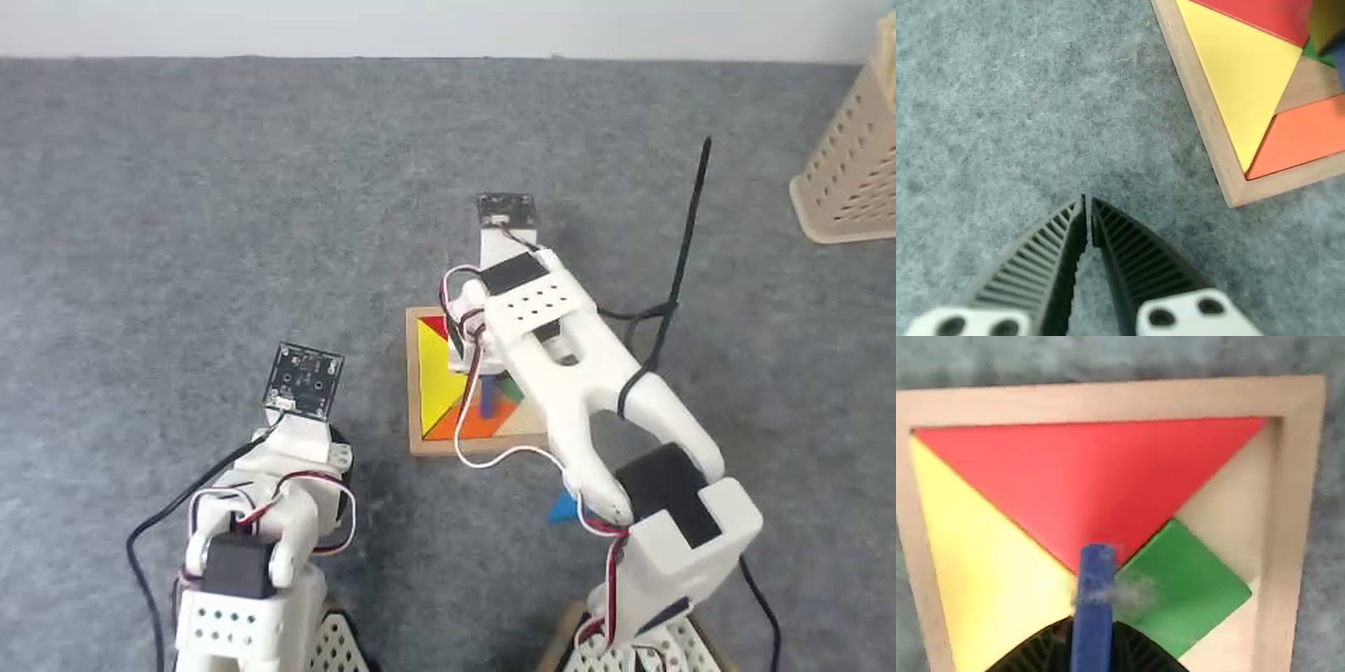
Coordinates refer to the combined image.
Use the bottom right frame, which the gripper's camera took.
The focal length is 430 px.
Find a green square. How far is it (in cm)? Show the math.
Location: (1183, 588)
Opposite edges: (1135, 556), (1210, 631)
Size in the image = sqrt((1210 - 1135)^2 + (631 - 556)^2) = 106 px
True size ≈ 3.5 cm
Depth = focal length * true size / size in the image = 430 * 3.5 / 106 = 14.2 cm
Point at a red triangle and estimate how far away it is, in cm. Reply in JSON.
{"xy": [1094, 468], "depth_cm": 12.4}
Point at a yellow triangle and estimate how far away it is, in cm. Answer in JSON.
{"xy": [980, 574], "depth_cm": 14.1}
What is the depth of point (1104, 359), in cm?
12.1
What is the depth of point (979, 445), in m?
0.12
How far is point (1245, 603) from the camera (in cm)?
14.0
